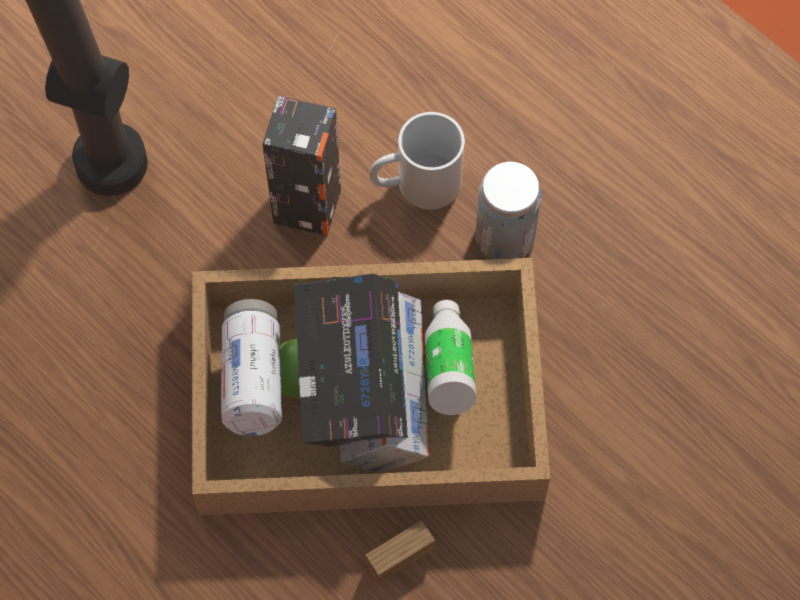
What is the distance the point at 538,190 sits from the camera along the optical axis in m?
2.066

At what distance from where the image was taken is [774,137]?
2.238 meters

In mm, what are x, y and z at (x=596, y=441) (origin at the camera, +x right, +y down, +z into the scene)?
(219, 158, 2081)

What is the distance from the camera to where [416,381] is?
80.34 inches

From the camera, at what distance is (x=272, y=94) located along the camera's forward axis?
226.2 cm

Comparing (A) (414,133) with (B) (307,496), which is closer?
(B) (307,496)

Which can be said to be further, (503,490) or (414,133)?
(414,133)

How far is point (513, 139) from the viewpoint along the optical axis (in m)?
2.237

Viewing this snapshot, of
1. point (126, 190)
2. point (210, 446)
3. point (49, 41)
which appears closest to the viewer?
point (49, 41)

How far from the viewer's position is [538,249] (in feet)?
7.144

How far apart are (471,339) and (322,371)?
221 millimetres

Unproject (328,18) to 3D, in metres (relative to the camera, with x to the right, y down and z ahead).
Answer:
(-0.088, -0.348, 2.306)

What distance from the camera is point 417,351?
6.752ft

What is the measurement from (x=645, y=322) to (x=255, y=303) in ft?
1.479

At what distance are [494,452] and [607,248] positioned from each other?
0.943 ft

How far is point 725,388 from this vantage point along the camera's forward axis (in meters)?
2.107

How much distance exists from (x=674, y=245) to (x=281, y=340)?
472 mm
